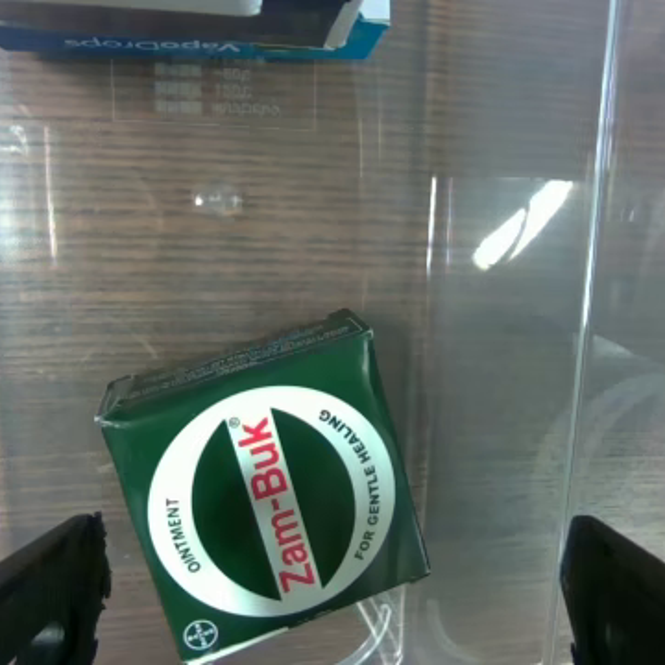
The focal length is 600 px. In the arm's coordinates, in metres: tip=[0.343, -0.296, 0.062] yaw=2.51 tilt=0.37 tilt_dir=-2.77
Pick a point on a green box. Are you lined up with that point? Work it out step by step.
Green box: at (250, 435)
Spot straight below the gripper: (305, 475)
Offset right in the picture ≈ -0.011 m
Offset up in the picture ≈ 0.009 m
Picture right, in the arm's axes = (cos(yaw), sin(yaw)) = (cos(2.51), sin(2.51)) = (-0.807, 0.590)
Picture up, in the arm's axes = (-sin(yaw), cos(yaw)) = (-0.590, -0.807)
Move = offset right × picture right + offset up × picture up = -0.011 × (-0.807, 0.590) + 0.009 × (-0.590, -0.807) = (0.004, -0.014) m
Goal = tip + move = (0.343, -0.296) + (0.004, -0.014) = (0.347, -0.310) m
Distance to move = √(0.004² + (-0.014)²) = 0.015 m
Lined up (within 0.02 m)? 0.015 < 0.02, so yes
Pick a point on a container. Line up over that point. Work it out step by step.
Container: at (39, 224)
Spot straight below the gripper: (305, 475)
Offset right in the picture ≈ -0.058 m
Offset up in the picture ≈ 0.052 m
Picture right, in the arm's axes = (cos(yaw), sin(yaw)) = (cos(2.51), sin(2.51)) = (-0.807, 0.590)
Picture up, in the arm's axes = (-sin(yaw), cos(yaw)) = (-0.590, -0.807)
Move = offset right × picture right + offset up × picture up = -0.058 × (-0.807, 0.590) + 0.052 × (-0.590, -0.807) = (0.016, -0.076) m
Goal = tip + move = (0.343, -0.296) + (0.016, -0.076) = (0.359, -0.372) m
Distance to move = √(0.016² + (-0.076)²) = 0.078 m
Lined up already (within 0.02 m)? 0.078 ≥ 0.02, so no
